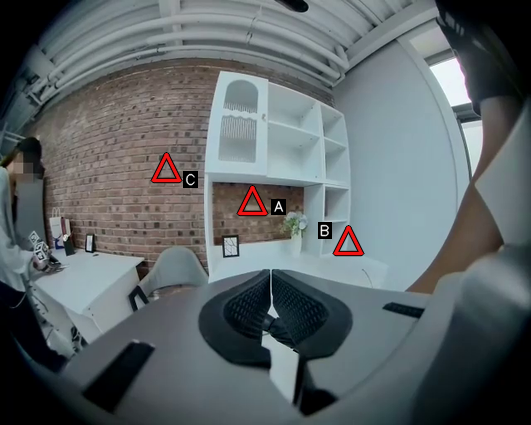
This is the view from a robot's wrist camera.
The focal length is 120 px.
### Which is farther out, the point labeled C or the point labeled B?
The point labeled B.

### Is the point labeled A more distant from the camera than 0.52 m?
Yes.

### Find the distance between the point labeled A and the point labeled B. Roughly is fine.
0.94 m.

